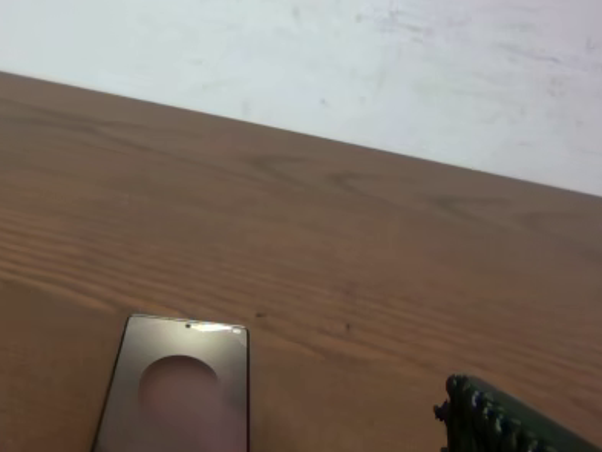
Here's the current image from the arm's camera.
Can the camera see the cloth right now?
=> no
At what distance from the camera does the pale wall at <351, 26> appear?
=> 55.5 centimetres
